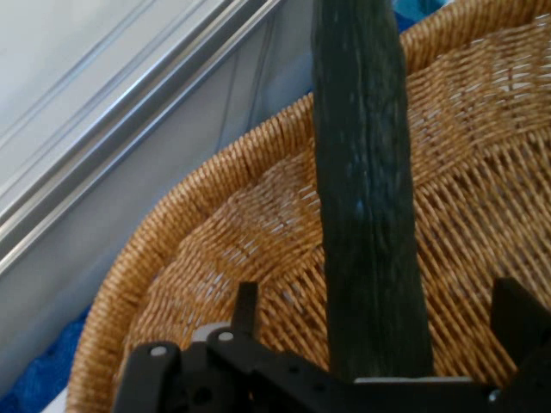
**Question:** Identify whichever of the surface at (15, 22) and the surface at (255, 225) lies farther from the camera.
**Answer:** The surface at (15, 22)

**Question:** Give the depth of the surface at (178, 107) relative to the camera.
**Answer:** 44 centimeters

**Question:** Let me know the depth of the surface at (38, 238).
**Answer:** 41 centimeters

**Question:** How far into the scene is the surface at (176, 59), counting from the camera?
**Answer:** 38 centimeters

**Question:** Which one is deeper in the image, the surface at (370, 137) or the surface at (103, 312)?
**Answer:** The surface at (103, 312)

**Question:** how far away is the surface at (15, 22) from the surface at (38, 238)
**Answer:** 16 centimeters

**Question:** I'd like to know the distance between the surface at (255, 225) and the surface at (370, 137).
**Answer:** 9 centimeters

